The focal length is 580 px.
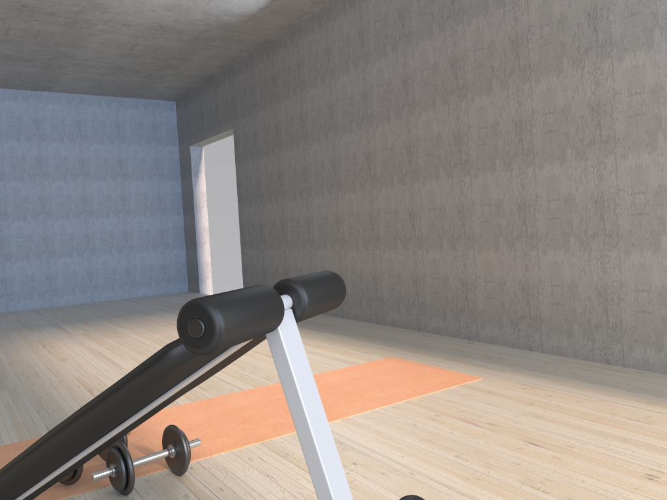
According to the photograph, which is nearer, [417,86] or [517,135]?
[517,135]

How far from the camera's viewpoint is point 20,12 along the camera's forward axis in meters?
4.81

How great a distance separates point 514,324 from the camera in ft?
11.9

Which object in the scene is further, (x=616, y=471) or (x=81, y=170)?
(x=81, y=170)

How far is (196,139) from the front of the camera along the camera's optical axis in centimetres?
781

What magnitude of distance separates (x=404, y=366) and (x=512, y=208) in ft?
3.93

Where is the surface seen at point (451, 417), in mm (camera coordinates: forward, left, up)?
(2444, -500, -710)

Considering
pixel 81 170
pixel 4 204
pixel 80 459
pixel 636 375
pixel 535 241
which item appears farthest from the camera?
pixel 81 170

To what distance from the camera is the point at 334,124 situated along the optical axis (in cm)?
511

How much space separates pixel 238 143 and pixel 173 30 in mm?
1570

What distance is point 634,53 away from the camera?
2.90 meters

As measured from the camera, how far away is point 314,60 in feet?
17.4

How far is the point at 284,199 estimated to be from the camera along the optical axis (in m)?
5.93

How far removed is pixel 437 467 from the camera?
77.1 inches

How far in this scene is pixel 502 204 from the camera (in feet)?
12.0

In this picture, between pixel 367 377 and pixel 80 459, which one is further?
pixel 367 377

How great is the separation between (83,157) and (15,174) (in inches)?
32.8

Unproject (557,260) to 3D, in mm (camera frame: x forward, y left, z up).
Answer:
(3348, -1301, -59)

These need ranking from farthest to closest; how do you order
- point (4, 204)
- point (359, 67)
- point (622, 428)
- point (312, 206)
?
point (4, 204) > point (312, 206) > point (359, 67) > point (622, 428)

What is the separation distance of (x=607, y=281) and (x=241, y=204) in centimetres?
454

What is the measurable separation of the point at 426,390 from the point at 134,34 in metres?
4.48

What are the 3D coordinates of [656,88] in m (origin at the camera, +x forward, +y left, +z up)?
(2.83, -1.58, 0.79)

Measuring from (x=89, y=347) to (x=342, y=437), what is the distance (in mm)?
2955
